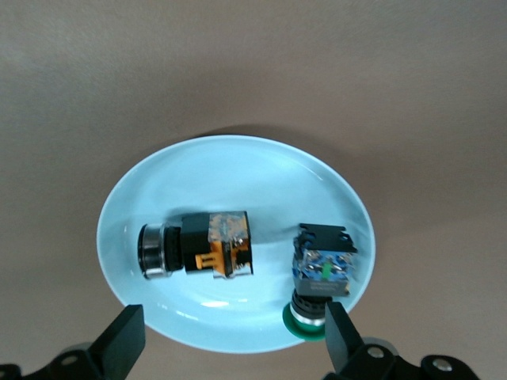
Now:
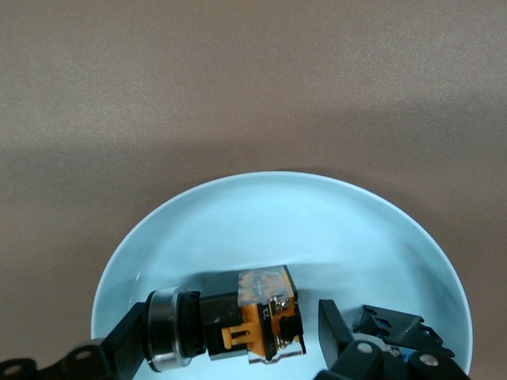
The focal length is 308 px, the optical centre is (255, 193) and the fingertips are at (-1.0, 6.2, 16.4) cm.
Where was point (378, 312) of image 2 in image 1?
[309, 227]
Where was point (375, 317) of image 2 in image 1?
[305, 231]
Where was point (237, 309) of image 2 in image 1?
[207, 244]
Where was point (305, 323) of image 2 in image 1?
[254, 250]
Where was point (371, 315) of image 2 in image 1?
[303, 230]
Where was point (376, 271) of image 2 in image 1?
[307, 200]
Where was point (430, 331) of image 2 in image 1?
[347, 236]
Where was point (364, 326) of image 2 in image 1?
[299, 238]
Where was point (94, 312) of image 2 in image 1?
[99, 245]
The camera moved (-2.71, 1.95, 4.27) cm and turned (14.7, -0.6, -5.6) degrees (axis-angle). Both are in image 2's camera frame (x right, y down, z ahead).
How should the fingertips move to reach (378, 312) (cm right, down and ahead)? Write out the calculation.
Match in image 1: (309, 227)
Lens distortion: small
Corrected for the turn = (309, 227) rotated by (-14.7, 0.6, 5.6) degrees = (308, 317)
Shift in x = 308 − 378 = -70 px
Pixels from centre = 308 − 255 = 53 px
Depth = (focal length × move right − pixels from centre × move ahead) / shift = (308 × (-2.71) − 53 × 4.27) / (-70) = (-834.68 − 226.31) / (-70) = -1060.99 / (-70) = 15.2 cm
Right of the camera = (x − centre x) × depth / focal length = (378 − 255) × 15.2 / 308 = 6.1 cm
Down from the camera = (y − centre y) × depth / focal length = (312 − 193) × 15.2 / 308 = 5.9 cm
Offset = (right, down, depth) − fingertips = (6.1, 5.9, 15.2) − (-1.0, 6.2, 16.4) = (7.1, -0.3, -1.2) cm
Between the fingers? no
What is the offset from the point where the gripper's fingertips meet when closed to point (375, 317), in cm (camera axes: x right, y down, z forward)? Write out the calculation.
Match in image 1: (305, 231)
Lens distortion: small
Corrected for the turn = (305, 231) rotated by (-14.7, 0.6, 5.6) degrees = (304, 321)
Shift in x = 304 − 375 = -71 px
Pixels from centre = 304 − 255 = 49 px
Depth = (focal length × move right − pixels from centre × move ahead) / shift = (308 × (-2.71) − 49 × 4.27) / (-71) = (-834.68 − 209.23) / (-71) = -1043.91 / (-71) = 14.7 cm
Right of the camera = (x − centre x) × depth / focal length = (375 − 255) × 14.7 / 308 = 5.7 cm
Down from the camera = (y − centre y) × depth / focal length = (317 − 193) × 14.7 / 308 = 5.9 cm
Offset = (right, down, depth) − fingertips = (5.7, 5.9, 14.7) − (-1.0, 6.2, 16.4) = (6.7, -0.3, -1.7) cm
Between the fingers? no
